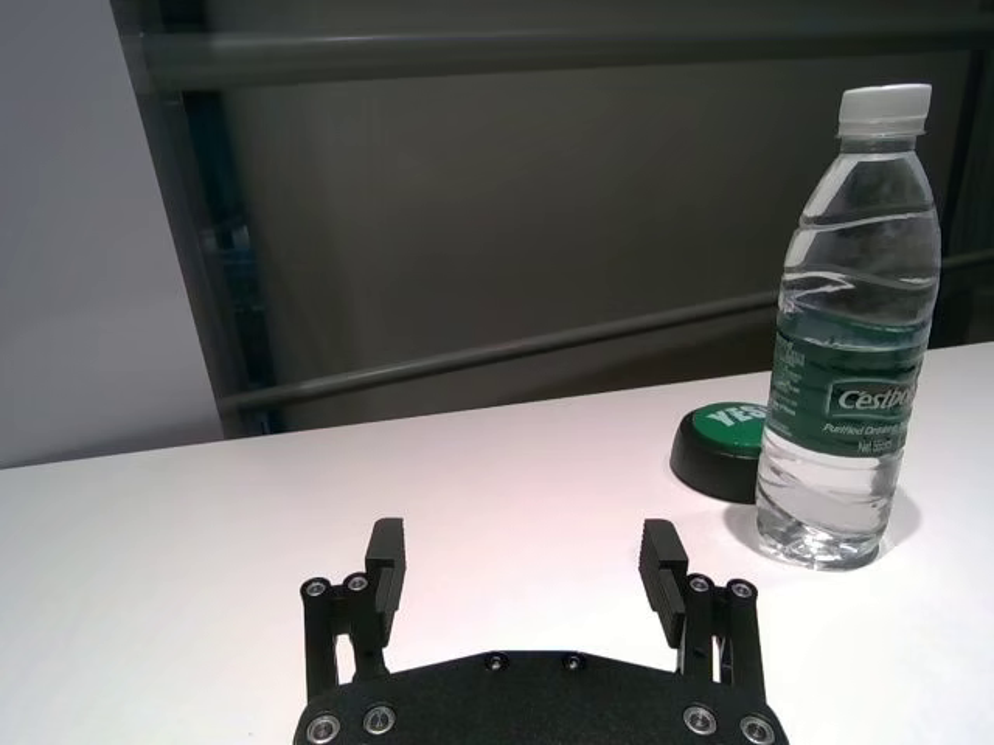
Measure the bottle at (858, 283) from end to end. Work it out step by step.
Physical size ≈ 22.5 cm
Edges: (808, 565), (895, 85)
Size in pixels = √((895 - 808)² + (565 - 85)²) = 488 px
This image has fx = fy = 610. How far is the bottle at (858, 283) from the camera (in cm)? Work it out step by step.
Distance from the camera = focal length × physical size / size in pixels = 610 × 22.5 / 488 = 28.1 cm
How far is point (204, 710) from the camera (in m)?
0.259
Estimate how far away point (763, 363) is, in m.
1.184
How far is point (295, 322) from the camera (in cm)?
89.3
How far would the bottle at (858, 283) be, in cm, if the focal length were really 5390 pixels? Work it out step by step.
Distance from the camera = focal length × physical size / size in pixels = 5390 × 22.5 / 488 = 248.5 cm
